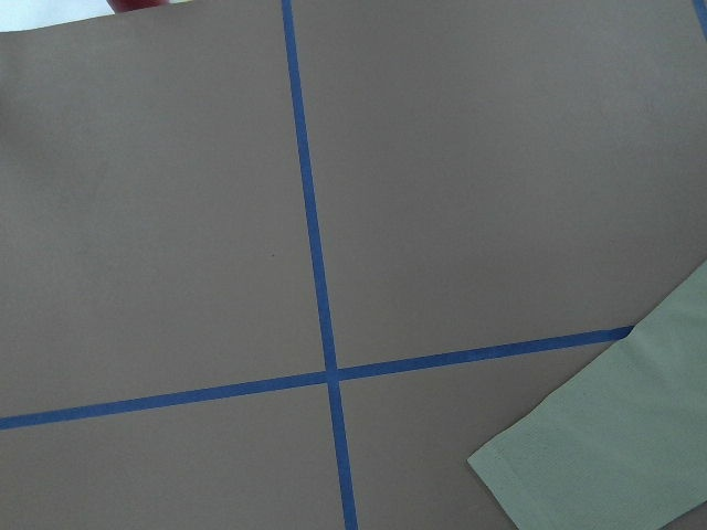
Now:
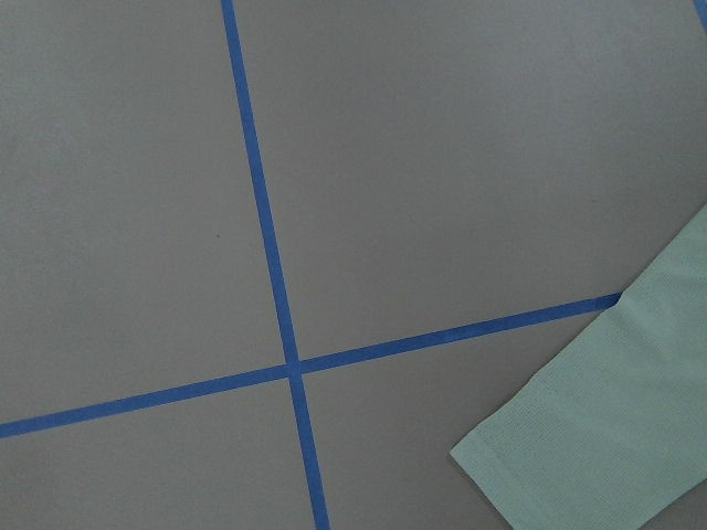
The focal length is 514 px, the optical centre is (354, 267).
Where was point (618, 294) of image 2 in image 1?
[630, 327]
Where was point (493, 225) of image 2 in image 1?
[517, 259]
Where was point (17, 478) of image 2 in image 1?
[90, 454]
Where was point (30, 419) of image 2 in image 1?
[105, 403]
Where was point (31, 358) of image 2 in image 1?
[109, 351]
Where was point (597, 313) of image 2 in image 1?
[609, 343]
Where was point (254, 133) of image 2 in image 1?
[309, 167]
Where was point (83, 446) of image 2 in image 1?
[148, 430]
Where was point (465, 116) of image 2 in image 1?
[497, 160]
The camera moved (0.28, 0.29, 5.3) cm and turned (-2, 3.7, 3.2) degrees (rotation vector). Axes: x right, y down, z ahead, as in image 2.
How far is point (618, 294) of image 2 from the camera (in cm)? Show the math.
Match in image 1: (630, 327)
Lens distortion: small
Corrected for the turn = (630, 327) rotated by (2, -3.7, -3.2) degrees = (590, 293)
Disparity in x = 590 - 618 = -28 px
Pixels from centre = 590 - 354 = 236 px
Depth = (focal length · move right - pixels from centre · move ahead) / disparity = (514 · 0.28 - 236 · 5.3) / (-28) = (143.92 - 1250.8) / (-28) = -1106.88 / (-28) = 39.5 cm
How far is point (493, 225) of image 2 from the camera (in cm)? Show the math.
Match in image 1: (517, 259)
Lens distortion: small
Corrected for the turn = (517, 259) rotated by (2, -3.7, -3.2) degrees = (480, 233)
Disparity in x = 480 - 493 = -13 px
Pixels from centre = 480 - 354 = 126 px
Depth = (focal length · move right - pixels from centre · move ahead) / disparity = (514 · 0.28 - 126 · 5.3) / (-13) = (143.92 - 667.8) / (-13) = -523.88 / (-13) = 40.3 cm
